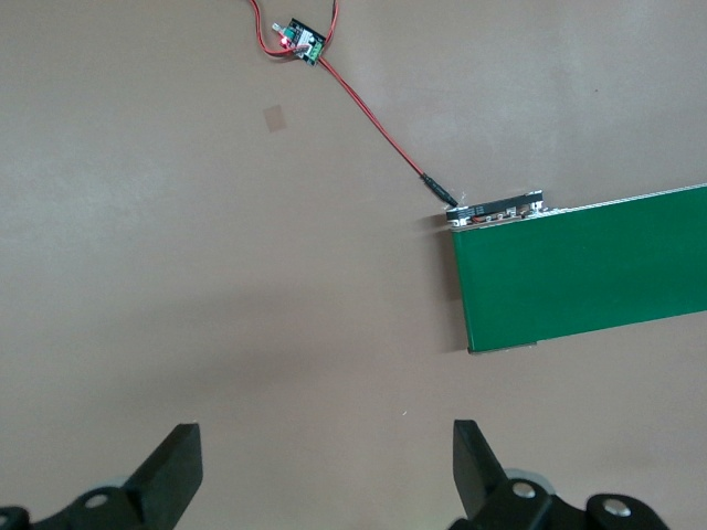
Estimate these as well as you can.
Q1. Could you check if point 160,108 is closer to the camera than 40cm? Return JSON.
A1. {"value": false}

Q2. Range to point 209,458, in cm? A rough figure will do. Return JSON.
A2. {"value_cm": 63}

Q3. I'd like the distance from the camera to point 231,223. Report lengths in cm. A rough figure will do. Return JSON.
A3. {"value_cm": 57}

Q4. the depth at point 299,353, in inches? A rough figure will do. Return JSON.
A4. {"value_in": 24}

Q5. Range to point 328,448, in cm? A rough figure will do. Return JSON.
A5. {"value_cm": 62}

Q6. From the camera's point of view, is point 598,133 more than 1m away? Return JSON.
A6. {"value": false}

